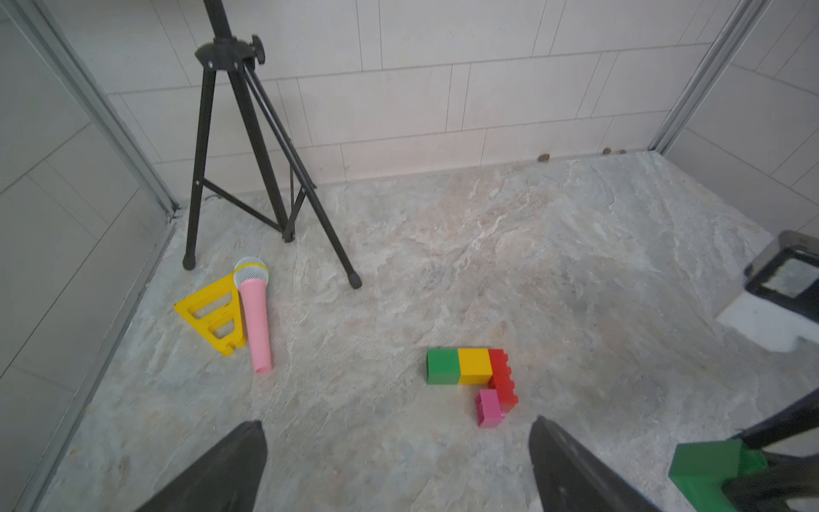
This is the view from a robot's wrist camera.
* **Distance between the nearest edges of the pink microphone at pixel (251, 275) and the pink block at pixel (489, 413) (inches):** 10 in
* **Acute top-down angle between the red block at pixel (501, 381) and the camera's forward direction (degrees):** 2°
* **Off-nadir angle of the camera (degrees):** 43°
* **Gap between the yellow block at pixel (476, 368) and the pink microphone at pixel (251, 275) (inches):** 9 in
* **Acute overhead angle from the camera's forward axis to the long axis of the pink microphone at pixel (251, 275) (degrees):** 17°
